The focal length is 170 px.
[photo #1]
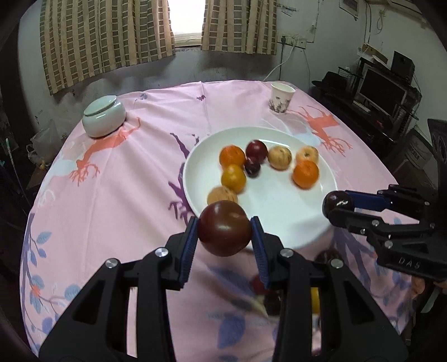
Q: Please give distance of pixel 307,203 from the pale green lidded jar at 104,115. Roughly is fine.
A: About 50 centimeters.
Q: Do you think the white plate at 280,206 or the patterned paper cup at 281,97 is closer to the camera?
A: Pretty sure it's the white plate.
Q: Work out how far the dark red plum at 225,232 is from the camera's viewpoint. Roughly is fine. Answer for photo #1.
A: It's 10 centimeters away.
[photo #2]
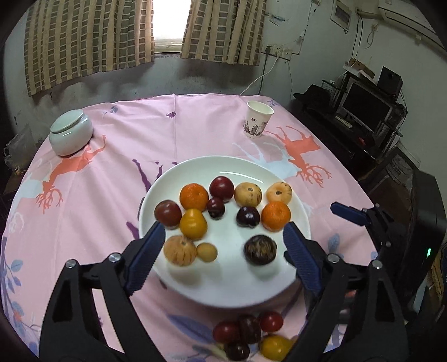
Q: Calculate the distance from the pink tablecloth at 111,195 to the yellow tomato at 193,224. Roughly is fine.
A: My estimate is 16 centimeters.
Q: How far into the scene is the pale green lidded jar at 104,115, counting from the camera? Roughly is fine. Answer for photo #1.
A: Roughly 34 centimeters from the viewpoint.
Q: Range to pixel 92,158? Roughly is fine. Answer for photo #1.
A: Around 32 centimeters.
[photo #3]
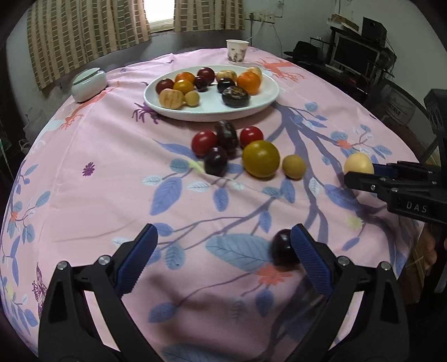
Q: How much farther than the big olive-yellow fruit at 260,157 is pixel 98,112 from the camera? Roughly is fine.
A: Roughly 14 centimeters farther from the camera.
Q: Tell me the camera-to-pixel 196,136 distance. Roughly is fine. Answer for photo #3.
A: It's roughly 19 centimeters from the lens.
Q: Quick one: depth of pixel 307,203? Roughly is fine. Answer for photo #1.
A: 25 centimeters or so.
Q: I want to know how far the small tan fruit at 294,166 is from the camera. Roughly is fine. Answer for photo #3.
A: The camera is 17 centimeters from the small tan fruit at 294,166.
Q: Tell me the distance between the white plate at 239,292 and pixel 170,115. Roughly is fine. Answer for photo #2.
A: The distance is about 45 centimeters.
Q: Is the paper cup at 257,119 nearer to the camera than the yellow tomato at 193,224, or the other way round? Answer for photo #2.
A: It looks like the yellow tomato is nearer.
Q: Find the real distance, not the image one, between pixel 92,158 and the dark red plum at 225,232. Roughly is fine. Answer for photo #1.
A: Somewhere around 38 centimeters.
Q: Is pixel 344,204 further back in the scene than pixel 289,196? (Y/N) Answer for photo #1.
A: N.
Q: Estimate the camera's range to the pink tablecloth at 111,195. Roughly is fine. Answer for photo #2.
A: Close to 25 centimeters.
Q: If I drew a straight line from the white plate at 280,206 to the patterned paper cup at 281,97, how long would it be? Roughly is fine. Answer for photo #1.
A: Around 31 centimeters, point to point.
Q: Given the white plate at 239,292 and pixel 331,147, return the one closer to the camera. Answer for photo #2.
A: Closer: the white plate at 239,292
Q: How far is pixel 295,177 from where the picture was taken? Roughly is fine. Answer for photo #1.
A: I'd estimate 27 centimeters.
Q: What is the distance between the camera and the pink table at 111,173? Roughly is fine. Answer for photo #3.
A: About 19 centimeters.
